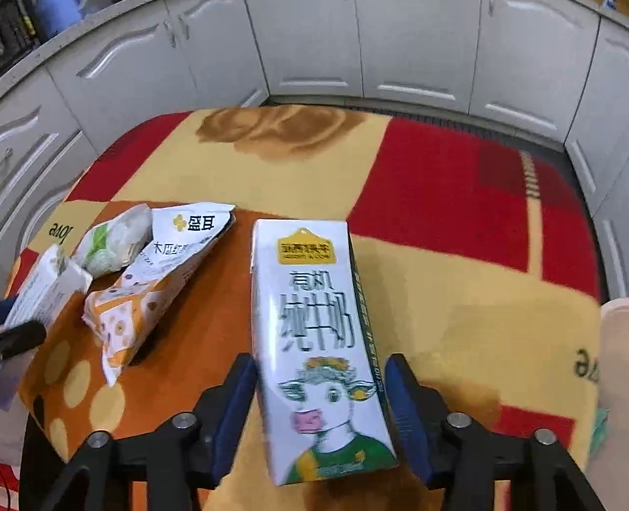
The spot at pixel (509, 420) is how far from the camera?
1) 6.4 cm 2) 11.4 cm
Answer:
2) 11.4 cm
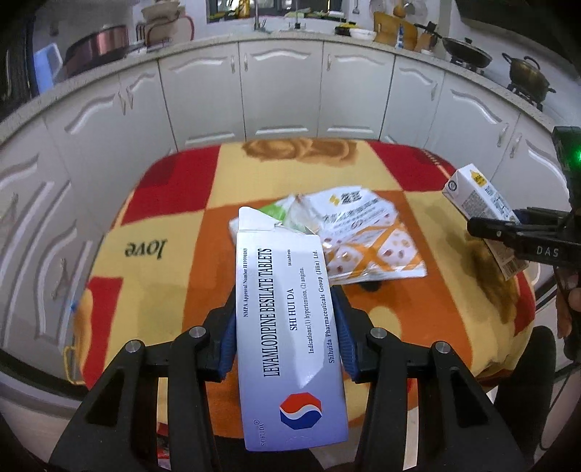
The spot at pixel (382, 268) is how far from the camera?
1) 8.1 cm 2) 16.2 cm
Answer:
2) 16.2 cm
